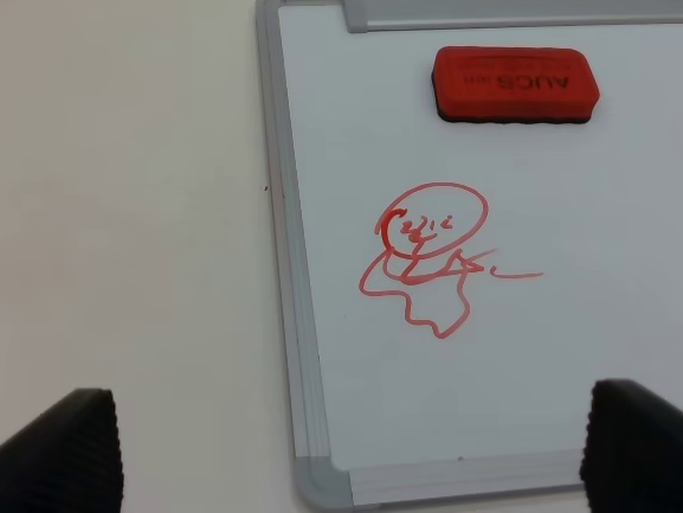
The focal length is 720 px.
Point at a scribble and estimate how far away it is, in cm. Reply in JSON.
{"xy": [417, 245], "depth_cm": 42.1}
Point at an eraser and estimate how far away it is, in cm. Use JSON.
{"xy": [530, 85], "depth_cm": 49.4}
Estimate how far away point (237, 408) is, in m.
0.354
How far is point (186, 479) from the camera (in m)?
0.330
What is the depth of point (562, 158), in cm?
47.4
